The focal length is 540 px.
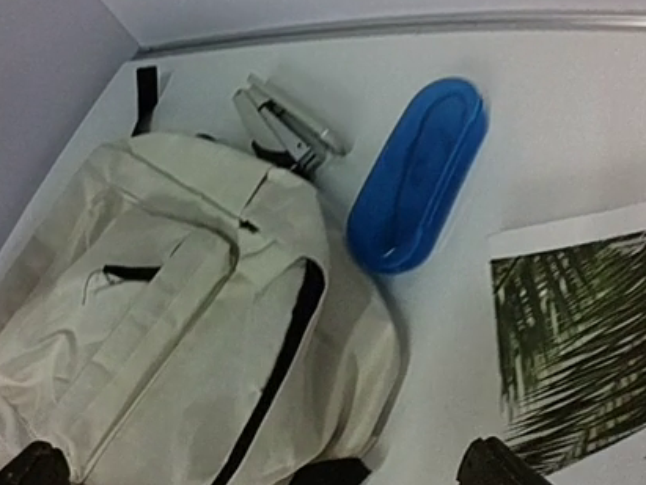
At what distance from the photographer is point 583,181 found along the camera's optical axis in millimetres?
342

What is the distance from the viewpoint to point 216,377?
0.350 metres

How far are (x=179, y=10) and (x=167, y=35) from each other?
0.074 meters

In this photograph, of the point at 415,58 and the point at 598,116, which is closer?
the point at 598,116

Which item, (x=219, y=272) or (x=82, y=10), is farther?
(x=82, y=10)

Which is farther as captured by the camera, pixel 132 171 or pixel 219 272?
pixel 132 171

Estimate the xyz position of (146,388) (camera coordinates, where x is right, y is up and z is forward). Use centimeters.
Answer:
(-12.9, -11.1, 37.9)

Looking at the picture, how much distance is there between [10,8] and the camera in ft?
1.959

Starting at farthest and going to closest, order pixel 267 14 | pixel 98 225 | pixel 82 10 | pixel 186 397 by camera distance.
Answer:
pixel 82 10, pixel 267 14, pixel 98 225, pixel 186 397

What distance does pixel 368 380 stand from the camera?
32.6 cm

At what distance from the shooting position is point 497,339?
312mm

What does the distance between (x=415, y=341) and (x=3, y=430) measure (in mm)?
377

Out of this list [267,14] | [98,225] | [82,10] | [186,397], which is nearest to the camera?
[186,397]

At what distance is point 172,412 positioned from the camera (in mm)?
360

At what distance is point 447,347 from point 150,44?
2.210 feet

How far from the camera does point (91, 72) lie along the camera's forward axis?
2.407ft

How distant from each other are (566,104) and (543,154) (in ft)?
0.168

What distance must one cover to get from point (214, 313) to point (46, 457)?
0.974 feet

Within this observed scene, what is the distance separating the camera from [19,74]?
633mm

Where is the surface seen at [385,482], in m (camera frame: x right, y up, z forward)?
(0.039, -0.142, 0.300)

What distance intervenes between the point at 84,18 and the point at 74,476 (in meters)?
0.640

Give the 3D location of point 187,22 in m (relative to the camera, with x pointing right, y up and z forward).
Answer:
(-0.184, 0.304, 0.690)

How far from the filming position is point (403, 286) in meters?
0.364
